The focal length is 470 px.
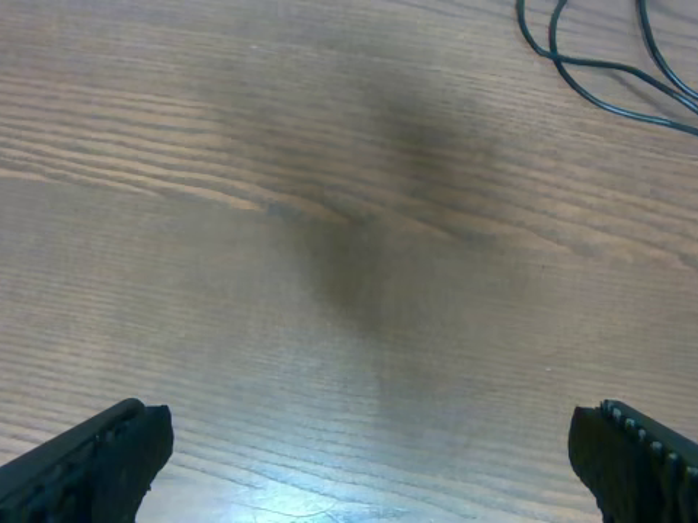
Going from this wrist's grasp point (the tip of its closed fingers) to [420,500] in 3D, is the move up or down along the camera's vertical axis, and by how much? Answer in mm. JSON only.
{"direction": "down", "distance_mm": 117}

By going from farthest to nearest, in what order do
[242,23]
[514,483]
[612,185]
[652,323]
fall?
[242,23]
[612,185]
[652,323]
[514,483]

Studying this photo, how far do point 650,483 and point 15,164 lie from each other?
0.42 m

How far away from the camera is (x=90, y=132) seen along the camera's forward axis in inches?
14.37

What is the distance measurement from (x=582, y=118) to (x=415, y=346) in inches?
8.73

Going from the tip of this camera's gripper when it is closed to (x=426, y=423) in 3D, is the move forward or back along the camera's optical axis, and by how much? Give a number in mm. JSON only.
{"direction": "forward", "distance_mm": 210}

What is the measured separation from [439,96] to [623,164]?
150mm

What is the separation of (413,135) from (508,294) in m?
0.14

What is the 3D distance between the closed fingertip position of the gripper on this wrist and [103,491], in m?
0.05

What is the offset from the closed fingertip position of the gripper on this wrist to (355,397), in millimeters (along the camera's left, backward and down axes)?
(0, -215, 55)

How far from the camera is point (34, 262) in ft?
1.11

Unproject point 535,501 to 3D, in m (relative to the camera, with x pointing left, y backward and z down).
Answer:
(-0.119, -0.291, 0.153)

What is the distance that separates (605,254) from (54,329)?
15.24 inches

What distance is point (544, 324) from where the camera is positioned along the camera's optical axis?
1.047 ft

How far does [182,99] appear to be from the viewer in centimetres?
37.1

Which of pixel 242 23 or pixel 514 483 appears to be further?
pixel 242 23

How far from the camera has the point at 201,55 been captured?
0.38 meters

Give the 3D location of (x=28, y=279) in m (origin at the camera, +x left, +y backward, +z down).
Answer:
(0.222, -0.337, 0.013)

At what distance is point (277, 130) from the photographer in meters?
0.36

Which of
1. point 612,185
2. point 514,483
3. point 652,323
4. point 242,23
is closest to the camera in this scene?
point 514,483

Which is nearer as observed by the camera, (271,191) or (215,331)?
(215,331)

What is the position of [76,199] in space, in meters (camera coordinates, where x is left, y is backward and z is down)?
(0.197, -0.351, -0.045)

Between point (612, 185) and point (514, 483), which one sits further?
point (612, 185)

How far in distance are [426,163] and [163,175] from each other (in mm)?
195

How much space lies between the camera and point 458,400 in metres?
0.31

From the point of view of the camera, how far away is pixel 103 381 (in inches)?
12.50

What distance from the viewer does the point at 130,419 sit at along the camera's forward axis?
0.09 m
